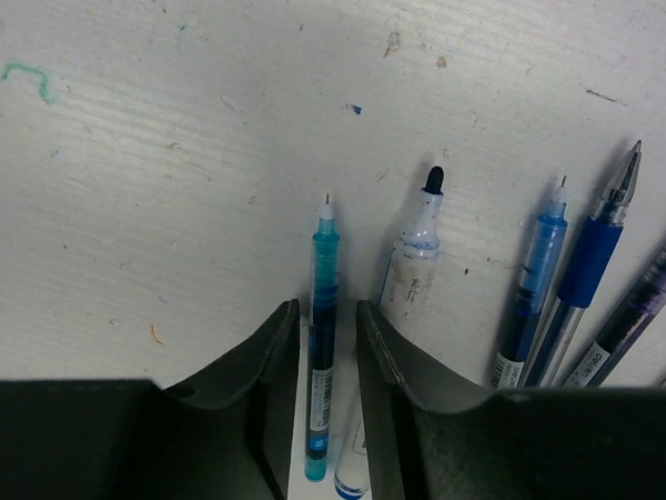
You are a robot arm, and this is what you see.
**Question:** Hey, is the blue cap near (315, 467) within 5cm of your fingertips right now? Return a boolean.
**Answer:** false

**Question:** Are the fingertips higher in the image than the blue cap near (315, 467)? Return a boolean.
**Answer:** true

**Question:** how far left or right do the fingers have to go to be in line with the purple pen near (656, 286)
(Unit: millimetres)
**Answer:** 110 to the right

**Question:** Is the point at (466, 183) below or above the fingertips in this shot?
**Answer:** above

